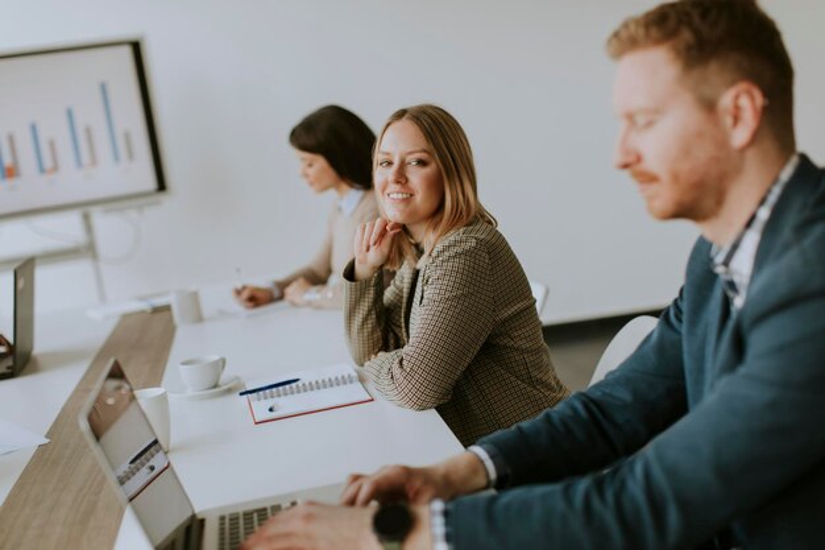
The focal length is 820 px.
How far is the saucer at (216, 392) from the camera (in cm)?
175.5
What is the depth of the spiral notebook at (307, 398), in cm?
169.1
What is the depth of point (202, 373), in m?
1.753
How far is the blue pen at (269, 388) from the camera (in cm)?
175.0
